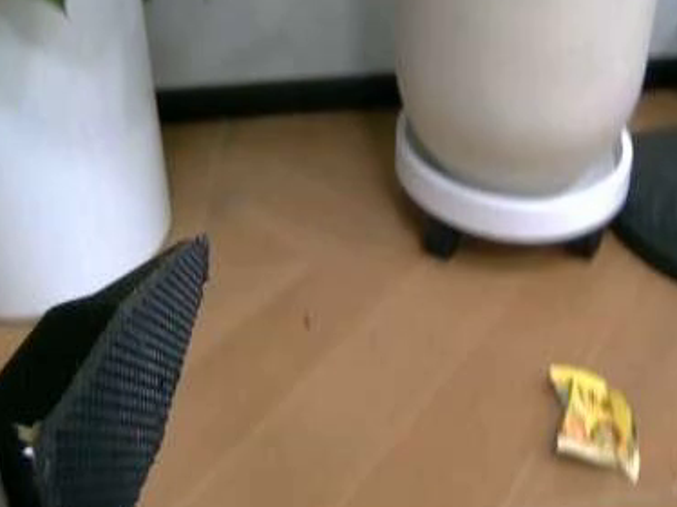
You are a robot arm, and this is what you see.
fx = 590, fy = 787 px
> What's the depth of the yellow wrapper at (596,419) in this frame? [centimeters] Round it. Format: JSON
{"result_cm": 67}
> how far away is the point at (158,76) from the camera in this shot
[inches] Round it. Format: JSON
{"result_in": 50}
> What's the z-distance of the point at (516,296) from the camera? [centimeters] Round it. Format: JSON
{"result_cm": 85}
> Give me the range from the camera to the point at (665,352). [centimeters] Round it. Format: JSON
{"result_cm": 75}
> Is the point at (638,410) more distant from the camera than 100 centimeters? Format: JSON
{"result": false}
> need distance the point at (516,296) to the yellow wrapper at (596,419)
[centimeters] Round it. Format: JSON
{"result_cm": 22}
